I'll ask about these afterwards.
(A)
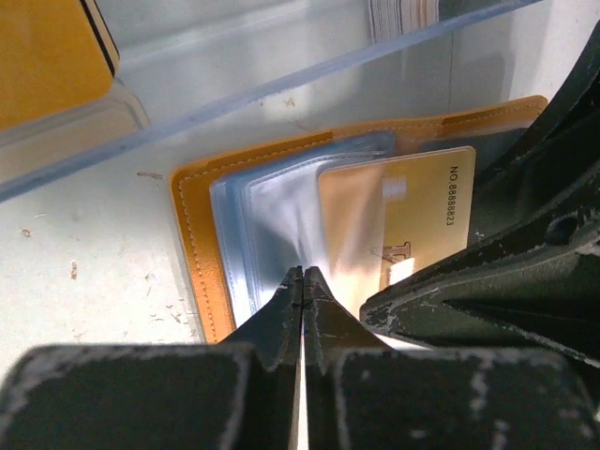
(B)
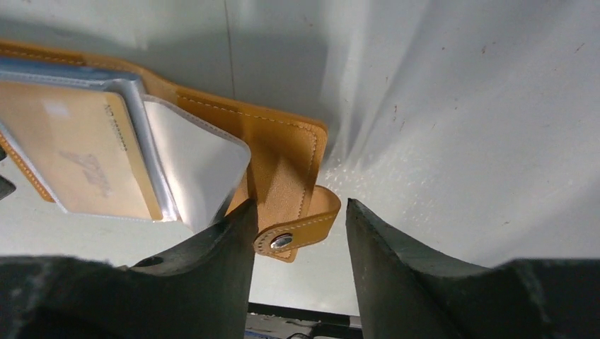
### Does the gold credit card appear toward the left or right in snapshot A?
Right.

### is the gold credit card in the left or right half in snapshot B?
Left.

